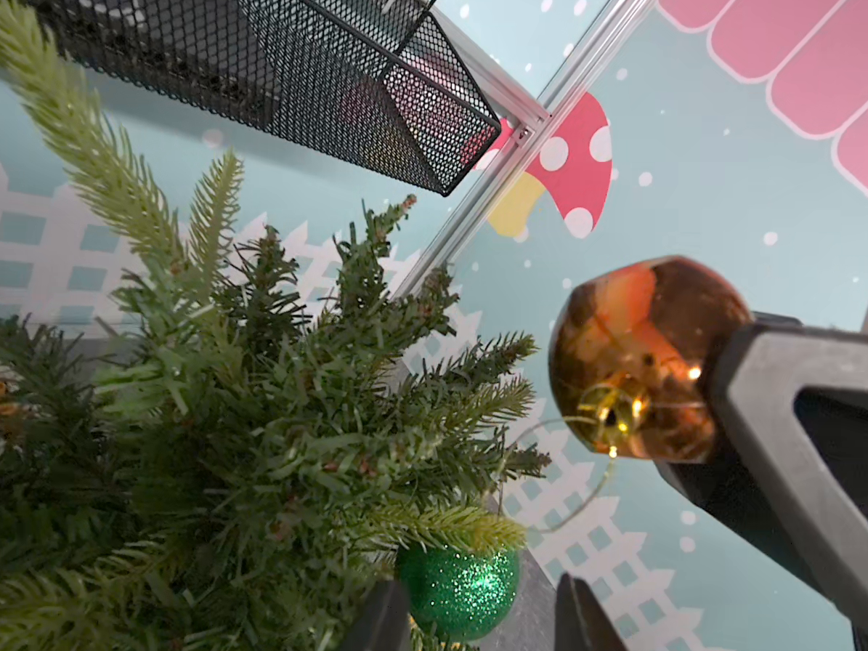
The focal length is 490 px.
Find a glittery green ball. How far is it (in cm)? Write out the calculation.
Location: (462, 590)
Edges: (454, 640), (458, 552)
Apparent size = sqrt((458 - 454)**2 + (640 - 552)**2) = 88 px
Physical size ~ 3.5 cm
Distance = focal length * physical size / apparent size = 490 * 3.5 / 88 = 19.5 cm
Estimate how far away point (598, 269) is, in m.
0.736
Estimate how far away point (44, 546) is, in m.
0.152
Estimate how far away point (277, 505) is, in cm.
12.6
